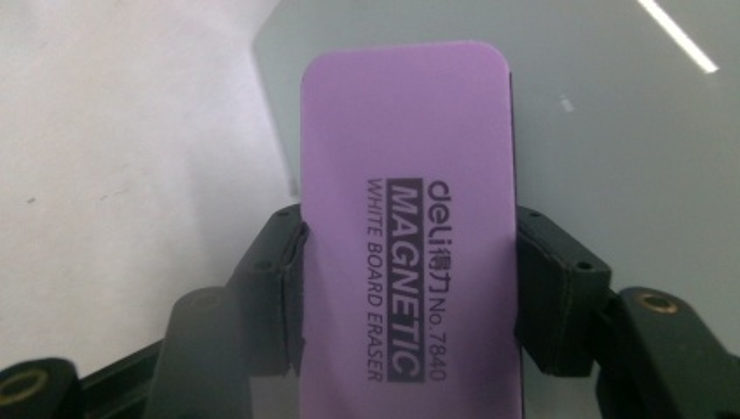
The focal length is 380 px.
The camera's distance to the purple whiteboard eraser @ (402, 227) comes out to 8.5 cm.
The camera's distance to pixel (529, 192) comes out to 11.5 cm.
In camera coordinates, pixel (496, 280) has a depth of 8.2 cm.
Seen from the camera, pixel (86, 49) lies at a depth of 16.0 cm.
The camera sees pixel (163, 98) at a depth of 16.4 cm.
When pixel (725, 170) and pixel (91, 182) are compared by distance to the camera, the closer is pixel (725, 170).
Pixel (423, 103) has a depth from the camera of 8.4 cm.
